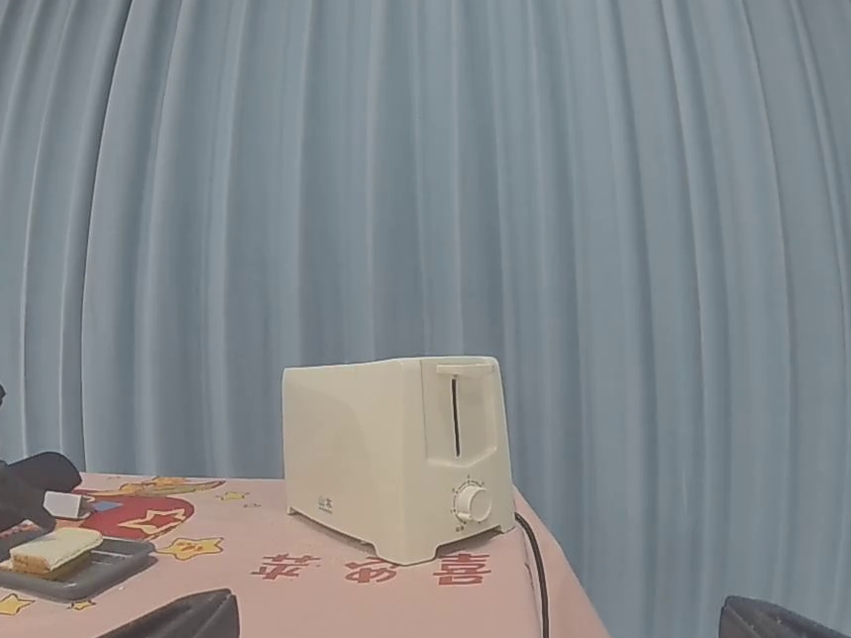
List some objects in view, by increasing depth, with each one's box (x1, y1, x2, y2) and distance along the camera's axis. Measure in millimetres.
- bread slice: [8, 527, 102, 579], 314 mm
- white toaster: [282, 357, 514, 564], 387 mm

